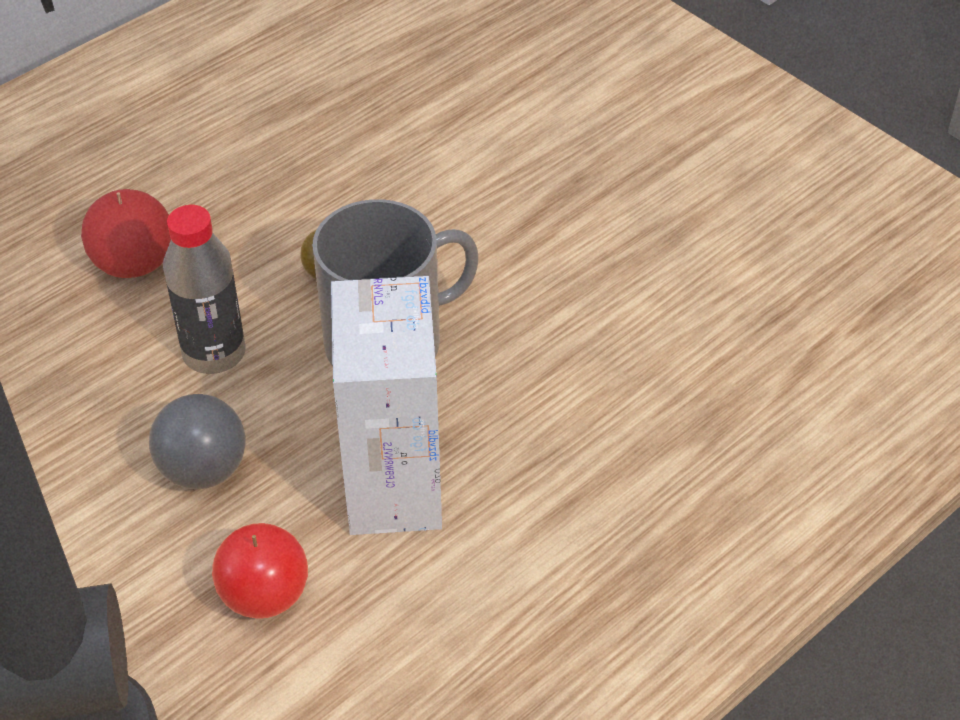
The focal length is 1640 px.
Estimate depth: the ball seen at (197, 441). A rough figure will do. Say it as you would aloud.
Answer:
One hundred eleven centimetres.
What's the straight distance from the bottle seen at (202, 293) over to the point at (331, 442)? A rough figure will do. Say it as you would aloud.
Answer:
Fourteen centimetres.
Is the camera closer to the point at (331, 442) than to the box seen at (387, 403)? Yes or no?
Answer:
No.
